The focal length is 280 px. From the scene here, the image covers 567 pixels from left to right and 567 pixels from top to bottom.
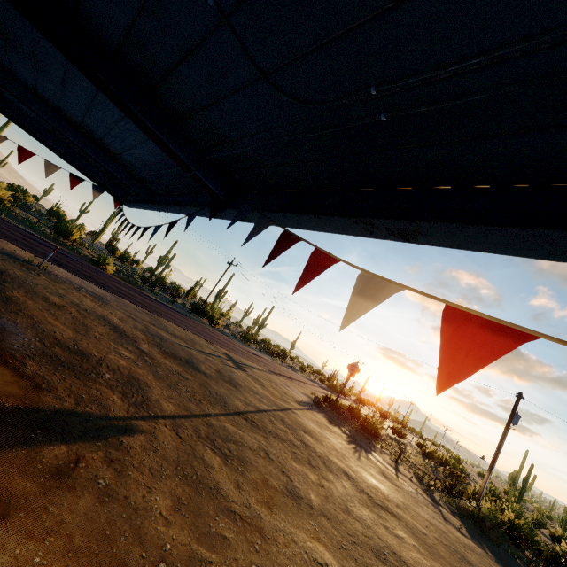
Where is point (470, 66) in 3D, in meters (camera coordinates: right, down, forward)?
(0.76, -0.88, 1.15)

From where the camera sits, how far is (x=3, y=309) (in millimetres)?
7137

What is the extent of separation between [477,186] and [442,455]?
50.5 m

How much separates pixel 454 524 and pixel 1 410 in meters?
18.4

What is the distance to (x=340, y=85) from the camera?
154 centimetres

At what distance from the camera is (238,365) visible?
743 inches

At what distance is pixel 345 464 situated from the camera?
11742 mm

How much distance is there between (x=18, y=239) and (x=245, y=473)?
52.8 feet

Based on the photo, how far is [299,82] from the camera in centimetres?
167

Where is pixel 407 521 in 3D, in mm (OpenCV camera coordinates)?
(4315, 8305, 9898)

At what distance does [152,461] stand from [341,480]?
740cm

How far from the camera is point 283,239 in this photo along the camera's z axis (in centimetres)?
229

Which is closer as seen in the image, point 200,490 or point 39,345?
point 200,490

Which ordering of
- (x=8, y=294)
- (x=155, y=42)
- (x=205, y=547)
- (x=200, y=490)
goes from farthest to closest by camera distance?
1. (x=8, y=294)
2. (x=200, y=490)
3. (x=205, y=547)
4. (x=155, y=42)

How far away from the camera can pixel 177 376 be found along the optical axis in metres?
10.2

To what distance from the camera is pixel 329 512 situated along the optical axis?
287 inches

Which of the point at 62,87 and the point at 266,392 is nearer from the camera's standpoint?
the point at 62,87

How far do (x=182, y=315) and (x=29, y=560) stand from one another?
2362 centimetres

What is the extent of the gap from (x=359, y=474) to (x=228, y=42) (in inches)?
552

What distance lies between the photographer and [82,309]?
33.9 feet

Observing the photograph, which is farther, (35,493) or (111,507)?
(111,507)

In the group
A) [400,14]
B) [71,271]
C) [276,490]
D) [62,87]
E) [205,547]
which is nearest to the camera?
[400,14]

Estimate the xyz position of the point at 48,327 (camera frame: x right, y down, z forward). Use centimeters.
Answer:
(-633, 118, 763)
